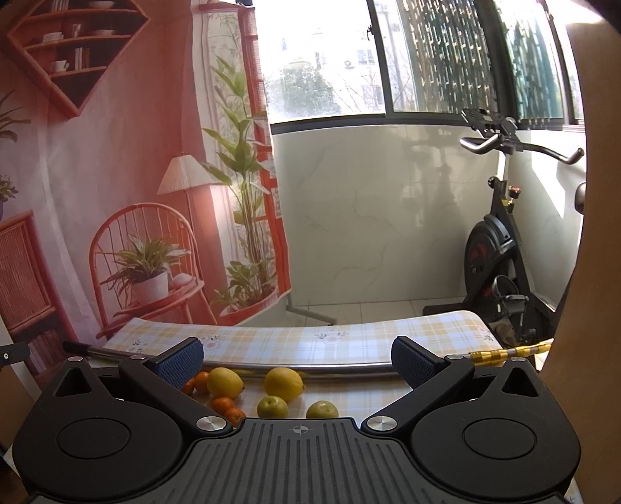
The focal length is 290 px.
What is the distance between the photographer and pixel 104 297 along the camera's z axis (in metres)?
0.764

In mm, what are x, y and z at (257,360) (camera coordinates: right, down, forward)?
(-77, 176, 553)

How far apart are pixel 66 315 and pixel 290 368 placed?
697mm

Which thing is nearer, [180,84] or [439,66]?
[180,84]

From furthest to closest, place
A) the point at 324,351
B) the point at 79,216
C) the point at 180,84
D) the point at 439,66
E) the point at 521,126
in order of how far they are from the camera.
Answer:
the point at 439,66, the point at 521,126, the point at 180,84, the point at 79,216, the point at 324,351

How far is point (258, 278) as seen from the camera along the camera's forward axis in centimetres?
129.6

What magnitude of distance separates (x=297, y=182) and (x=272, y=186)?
19.1cm

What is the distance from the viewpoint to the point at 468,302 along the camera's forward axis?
1.237 m

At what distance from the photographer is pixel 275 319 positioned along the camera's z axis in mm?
1454

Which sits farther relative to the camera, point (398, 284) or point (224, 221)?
point (398, 284)

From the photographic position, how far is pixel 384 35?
45.98 inches

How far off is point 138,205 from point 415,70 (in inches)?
62.25

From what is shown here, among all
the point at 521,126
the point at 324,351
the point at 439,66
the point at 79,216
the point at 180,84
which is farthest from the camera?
the point at 439,66

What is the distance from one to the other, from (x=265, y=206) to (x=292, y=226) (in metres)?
0.265

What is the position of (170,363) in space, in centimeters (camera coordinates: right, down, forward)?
(-4.6, 3.4, 9.6)

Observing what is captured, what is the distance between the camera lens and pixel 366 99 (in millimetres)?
1330

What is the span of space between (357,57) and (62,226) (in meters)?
1.557

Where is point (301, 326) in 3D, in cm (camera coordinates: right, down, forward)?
(2.5, 28.4, 148.6)

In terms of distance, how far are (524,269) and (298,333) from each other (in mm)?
845

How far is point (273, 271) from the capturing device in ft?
4.482

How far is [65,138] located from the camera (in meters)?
0.568

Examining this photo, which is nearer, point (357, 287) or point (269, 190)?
point (269, 190)

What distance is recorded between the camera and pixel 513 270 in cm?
89.2
